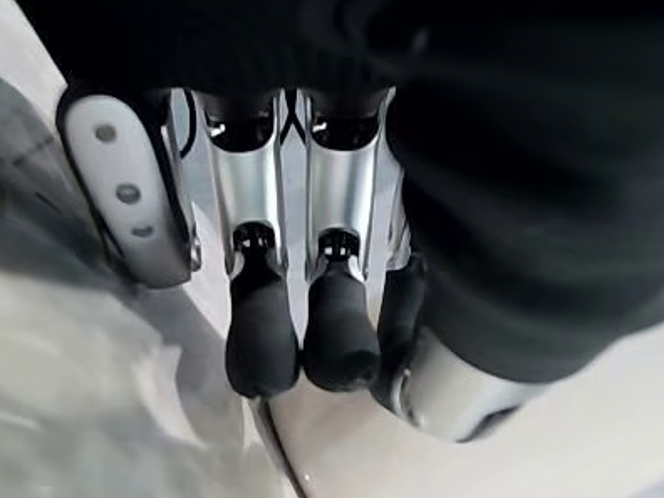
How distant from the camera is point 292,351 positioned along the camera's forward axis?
0.398ft

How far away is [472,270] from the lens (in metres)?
0.07

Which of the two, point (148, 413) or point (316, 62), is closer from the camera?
point (316, 62)

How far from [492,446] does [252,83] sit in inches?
4.44

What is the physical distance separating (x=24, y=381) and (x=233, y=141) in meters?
0.07

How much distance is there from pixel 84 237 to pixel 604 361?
12.6 cm

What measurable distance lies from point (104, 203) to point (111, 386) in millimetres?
36

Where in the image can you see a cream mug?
(508, 483)

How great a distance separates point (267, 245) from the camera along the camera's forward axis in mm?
143

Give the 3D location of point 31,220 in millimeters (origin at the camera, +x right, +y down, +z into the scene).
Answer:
(-60, -6, 103)

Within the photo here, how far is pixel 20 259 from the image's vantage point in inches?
3.68

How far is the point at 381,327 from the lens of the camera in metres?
0.12

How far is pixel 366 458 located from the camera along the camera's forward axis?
0.15 m

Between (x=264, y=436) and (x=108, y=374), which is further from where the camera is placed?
(x=264, y=436)

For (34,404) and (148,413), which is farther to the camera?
(148,413)

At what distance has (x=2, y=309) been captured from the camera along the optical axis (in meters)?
0.08

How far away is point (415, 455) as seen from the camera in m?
0.15

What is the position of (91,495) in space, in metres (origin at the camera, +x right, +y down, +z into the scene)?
(-0.039, 0.039, 0.077)
